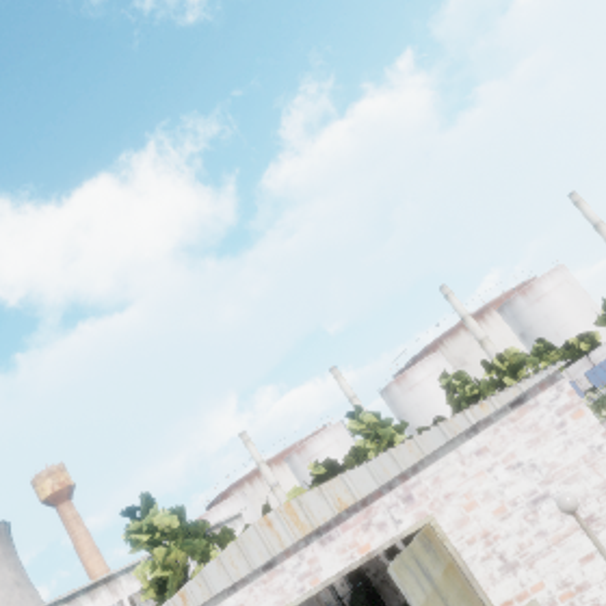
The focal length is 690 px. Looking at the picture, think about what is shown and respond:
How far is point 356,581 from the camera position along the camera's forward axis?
3061 centimetres

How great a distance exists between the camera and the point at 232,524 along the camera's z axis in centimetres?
6874

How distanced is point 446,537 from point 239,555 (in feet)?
13.9

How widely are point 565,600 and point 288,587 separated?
5202mm

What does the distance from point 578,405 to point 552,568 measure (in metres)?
2.91

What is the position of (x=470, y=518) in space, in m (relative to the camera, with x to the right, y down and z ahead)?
(3.07, 4.04, 12.94)

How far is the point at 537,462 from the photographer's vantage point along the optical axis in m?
12.6

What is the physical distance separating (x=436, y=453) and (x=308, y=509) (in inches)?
109

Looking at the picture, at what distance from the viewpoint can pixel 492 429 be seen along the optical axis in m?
13.0

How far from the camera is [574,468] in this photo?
1245 cm

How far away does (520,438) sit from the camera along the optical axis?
41.9ft

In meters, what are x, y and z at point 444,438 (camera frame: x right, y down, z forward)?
(2.59, 2.56, 12.97)

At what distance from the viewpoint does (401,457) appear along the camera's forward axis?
43.3ft

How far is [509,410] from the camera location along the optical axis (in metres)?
12.9

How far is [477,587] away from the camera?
1279 cm

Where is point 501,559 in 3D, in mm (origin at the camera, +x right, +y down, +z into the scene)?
(3558, 4711, 12709)
